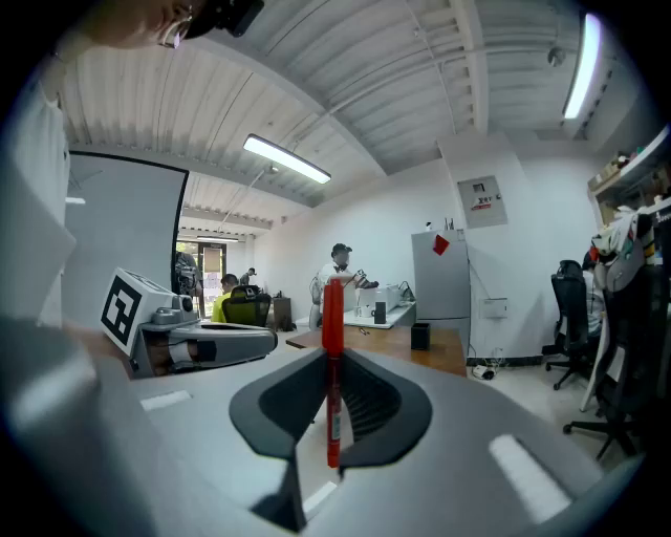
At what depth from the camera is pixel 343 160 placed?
2167 mm

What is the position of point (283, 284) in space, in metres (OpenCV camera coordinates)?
(-1.360, 0.424, 3.910)

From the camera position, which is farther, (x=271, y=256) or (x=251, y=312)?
(x=271, y=256)

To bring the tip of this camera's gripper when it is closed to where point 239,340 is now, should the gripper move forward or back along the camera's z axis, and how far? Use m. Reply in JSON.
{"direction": "forward", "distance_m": 0.030}

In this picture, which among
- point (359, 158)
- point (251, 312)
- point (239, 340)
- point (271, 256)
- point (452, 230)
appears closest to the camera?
point (239, 340)

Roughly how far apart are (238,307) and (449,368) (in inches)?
66.39

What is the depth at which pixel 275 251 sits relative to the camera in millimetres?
4216

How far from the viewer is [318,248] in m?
3.202

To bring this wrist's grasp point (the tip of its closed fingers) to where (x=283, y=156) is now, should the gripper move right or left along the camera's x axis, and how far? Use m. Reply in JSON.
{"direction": "left", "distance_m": 0.590}

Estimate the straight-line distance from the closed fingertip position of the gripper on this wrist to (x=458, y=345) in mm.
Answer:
929

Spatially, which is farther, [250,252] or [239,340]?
[250,252]

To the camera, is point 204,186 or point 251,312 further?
point 204,186

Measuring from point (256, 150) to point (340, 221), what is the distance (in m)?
1.821

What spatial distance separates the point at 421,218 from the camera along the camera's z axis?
6.524ft

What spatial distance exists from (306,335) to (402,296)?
1.448 metres

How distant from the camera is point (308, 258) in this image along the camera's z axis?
11.036 feet

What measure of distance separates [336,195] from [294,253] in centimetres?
163.5

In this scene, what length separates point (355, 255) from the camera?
8.691 feet

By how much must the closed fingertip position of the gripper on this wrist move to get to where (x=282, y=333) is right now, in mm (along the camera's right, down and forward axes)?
(-1202, 1391, 3172)

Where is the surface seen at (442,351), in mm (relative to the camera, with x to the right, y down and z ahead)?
(522, 412, 641)

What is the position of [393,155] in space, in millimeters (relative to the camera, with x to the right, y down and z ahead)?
(878, -1740, 2070)

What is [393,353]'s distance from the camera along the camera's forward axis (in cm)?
71.1

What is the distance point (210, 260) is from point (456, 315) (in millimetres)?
6252

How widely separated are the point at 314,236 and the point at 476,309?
9.816ft

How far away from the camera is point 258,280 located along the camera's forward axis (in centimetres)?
483.5

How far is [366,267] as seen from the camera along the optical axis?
2.523 metres

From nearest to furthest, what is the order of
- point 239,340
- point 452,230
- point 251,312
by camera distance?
1. point 239,340
2. point 452,230
3. point 251,312
